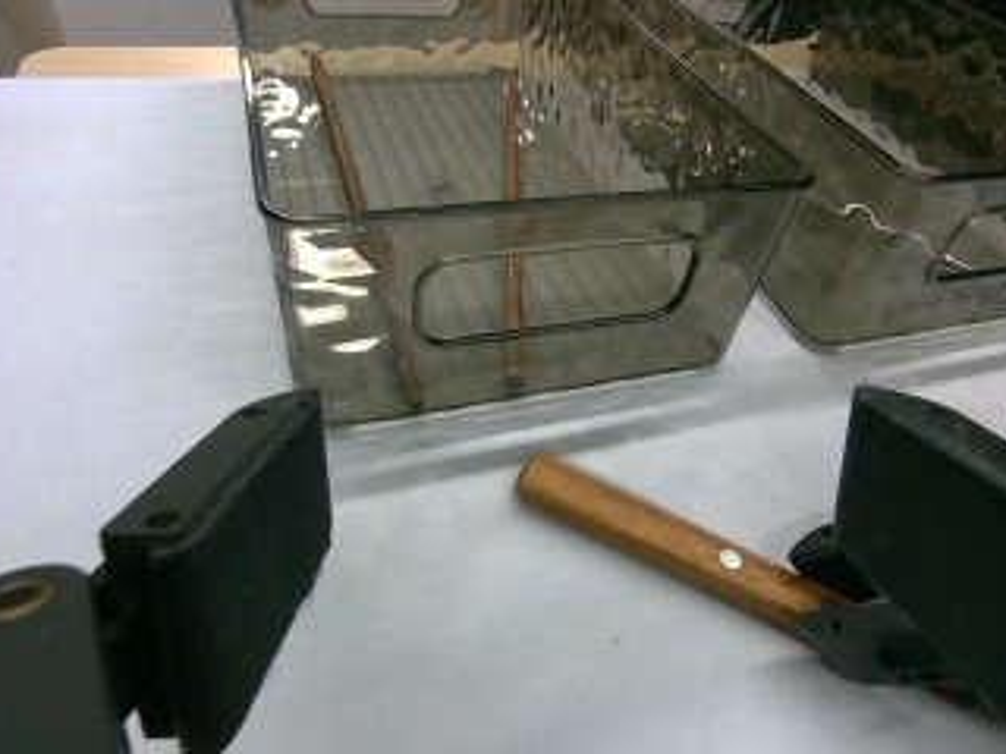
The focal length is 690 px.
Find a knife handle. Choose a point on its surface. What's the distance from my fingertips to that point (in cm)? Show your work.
Where the fingertips would meet: pixel (588, 422), depth: about 11.4 cm
Knife handle: pixel (573, 494), depth: about 19.2 cm
Ahead = object depth - fingertip depth = 19.2 - 11.4 = 7.8 cm
Right of the fingertips: about 0.2 cm
Down from the fingertips: about 2.6 cm
Straight-line distance = sqrt(ahead^2 + right^2 + down^2) = sqrt(7.8^2 + 0.2^2 + 2.6^2) = 8.2 cm
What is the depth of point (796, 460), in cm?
22.5
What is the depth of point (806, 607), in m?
0.176
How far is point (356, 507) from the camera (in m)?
0.190
